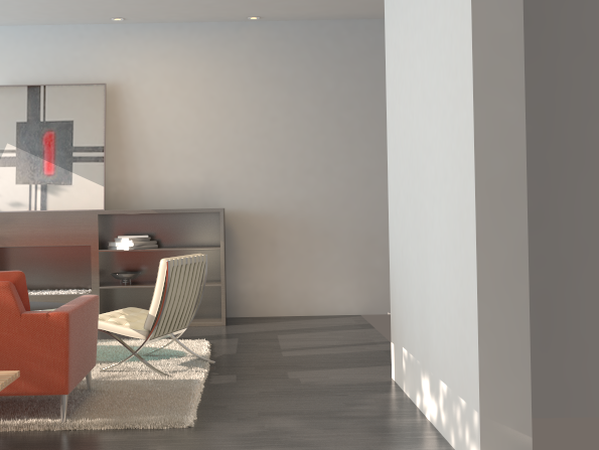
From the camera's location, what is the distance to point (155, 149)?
940 centimetres

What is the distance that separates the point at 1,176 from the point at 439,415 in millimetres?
5960

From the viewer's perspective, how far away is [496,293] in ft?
12.6

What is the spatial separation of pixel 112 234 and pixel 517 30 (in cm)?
621

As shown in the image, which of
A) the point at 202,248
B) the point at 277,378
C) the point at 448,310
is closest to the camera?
the point at 448,310

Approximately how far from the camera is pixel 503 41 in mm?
3814

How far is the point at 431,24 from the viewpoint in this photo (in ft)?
15.1

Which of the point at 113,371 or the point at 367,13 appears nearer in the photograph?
the point at 113,371

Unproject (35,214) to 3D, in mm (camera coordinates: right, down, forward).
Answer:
(-2600, -99, 8665)

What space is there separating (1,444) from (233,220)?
206 inches

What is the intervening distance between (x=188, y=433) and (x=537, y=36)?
9.22 ft

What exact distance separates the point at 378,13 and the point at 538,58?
4.58 meters

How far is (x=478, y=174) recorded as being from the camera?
382 cm

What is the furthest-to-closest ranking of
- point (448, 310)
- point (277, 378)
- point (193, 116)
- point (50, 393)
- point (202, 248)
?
point (193, 116) → point (202, 248) → point (277, 378) → point (50, 393) → point (448, 310)

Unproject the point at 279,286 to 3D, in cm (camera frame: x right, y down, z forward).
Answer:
(-22, 65, 951)

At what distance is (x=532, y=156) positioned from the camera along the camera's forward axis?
4.89 meters

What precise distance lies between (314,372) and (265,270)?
3.30 m

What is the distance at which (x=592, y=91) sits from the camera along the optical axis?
16.1ft

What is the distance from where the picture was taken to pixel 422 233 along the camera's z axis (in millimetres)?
4947

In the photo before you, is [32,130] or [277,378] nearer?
[277,378]

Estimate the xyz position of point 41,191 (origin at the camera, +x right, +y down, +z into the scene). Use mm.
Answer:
(-2641, -340, 9006)

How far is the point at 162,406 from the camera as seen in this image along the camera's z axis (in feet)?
16.8

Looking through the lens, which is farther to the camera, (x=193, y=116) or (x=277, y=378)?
(x=193, y=116)
